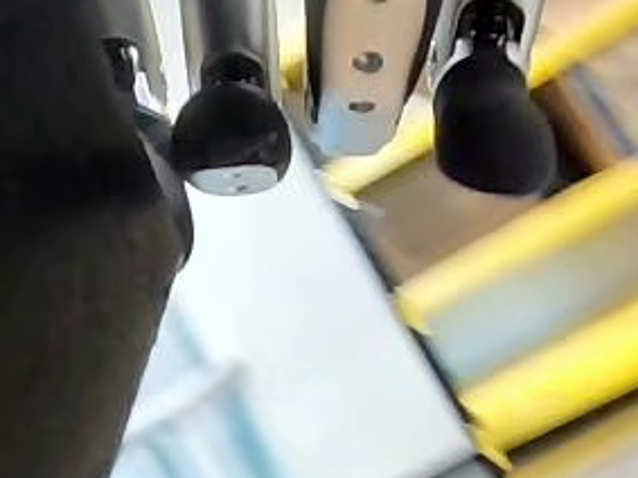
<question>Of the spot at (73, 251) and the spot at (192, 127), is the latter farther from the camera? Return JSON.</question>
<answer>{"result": true}</answer>
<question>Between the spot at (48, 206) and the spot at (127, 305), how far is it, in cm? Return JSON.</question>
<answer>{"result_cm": 1.9}</answer>
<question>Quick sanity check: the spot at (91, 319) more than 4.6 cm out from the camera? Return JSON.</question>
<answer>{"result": true}</answer>
